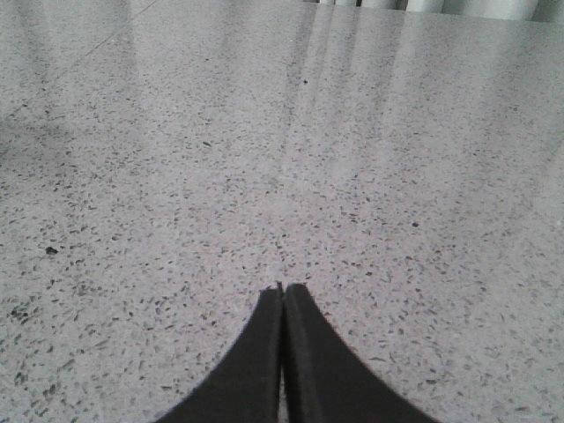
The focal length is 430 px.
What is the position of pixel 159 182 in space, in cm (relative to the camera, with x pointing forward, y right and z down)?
(22.4, -6.6, -1.0)

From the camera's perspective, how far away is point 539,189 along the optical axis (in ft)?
0.802

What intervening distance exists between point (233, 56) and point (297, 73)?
6.2 centimetres

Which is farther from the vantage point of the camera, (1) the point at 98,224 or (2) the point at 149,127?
(2) the point at 149,127

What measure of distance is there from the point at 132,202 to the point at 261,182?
6.5 cm

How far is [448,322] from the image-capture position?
0.166 metres

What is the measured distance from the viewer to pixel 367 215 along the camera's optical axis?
0.215 meters

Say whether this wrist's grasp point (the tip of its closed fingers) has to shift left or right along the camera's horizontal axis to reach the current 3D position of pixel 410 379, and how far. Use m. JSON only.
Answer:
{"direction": "right", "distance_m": 0.041}

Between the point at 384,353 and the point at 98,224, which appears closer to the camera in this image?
the point at 384,353

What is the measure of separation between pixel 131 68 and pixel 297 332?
1.017 feet

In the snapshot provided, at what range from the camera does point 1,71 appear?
0.318 meters

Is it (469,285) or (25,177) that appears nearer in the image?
(469,285)

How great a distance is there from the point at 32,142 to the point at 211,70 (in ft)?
0.502

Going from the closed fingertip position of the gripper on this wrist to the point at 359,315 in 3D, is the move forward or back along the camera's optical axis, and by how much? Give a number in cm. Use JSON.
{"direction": "forward", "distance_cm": 4.8}

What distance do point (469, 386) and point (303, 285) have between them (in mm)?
68

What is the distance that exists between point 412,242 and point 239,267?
0.268 ft

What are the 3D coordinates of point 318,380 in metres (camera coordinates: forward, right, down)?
(0.071, 0.005, 0.029)

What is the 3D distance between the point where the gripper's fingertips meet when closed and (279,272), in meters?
0.063

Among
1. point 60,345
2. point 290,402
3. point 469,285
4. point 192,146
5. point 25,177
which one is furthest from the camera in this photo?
point 192,146

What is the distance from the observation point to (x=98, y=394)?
0.442 ft

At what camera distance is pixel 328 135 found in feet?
0.913

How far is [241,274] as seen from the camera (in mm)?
178

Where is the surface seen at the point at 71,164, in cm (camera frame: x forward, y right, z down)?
(23.1, -11.4, -2.0)

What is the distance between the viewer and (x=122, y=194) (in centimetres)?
21.4

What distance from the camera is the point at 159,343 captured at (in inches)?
5.92

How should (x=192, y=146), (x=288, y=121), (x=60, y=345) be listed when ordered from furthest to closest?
(x=288, y=121), (x=192, y=146), (x=60, y=345)

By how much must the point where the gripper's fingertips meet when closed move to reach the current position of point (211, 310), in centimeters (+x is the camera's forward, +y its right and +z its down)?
(4.5, -2.9, 0.9)
